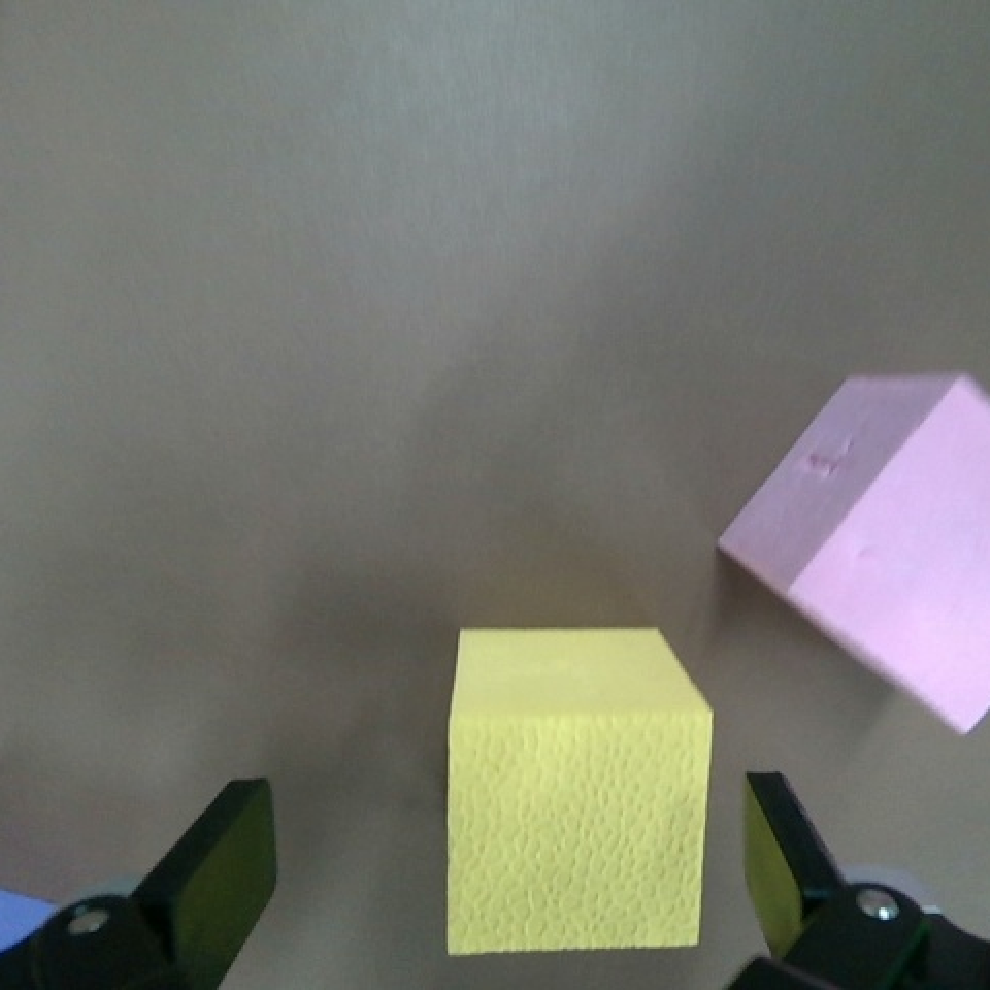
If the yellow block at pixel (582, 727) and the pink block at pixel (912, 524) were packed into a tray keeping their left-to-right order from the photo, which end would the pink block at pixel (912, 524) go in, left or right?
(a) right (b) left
a

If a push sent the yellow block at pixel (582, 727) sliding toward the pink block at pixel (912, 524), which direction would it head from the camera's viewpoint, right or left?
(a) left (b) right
b

